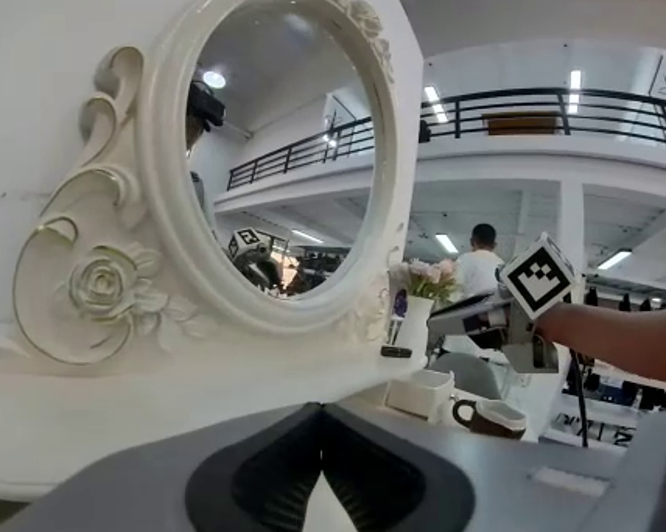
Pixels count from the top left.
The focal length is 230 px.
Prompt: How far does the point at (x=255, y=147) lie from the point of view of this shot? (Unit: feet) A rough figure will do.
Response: 16 ft

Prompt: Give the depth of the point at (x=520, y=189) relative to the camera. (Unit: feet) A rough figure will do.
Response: 7 ft

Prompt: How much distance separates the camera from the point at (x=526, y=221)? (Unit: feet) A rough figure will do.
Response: 10 ft

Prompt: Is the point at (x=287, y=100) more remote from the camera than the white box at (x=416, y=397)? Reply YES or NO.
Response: YES

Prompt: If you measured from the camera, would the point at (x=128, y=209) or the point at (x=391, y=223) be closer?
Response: the point at (x=128, y=209)

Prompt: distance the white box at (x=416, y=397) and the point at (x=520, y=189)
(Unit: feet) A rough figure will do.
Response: 9 ft

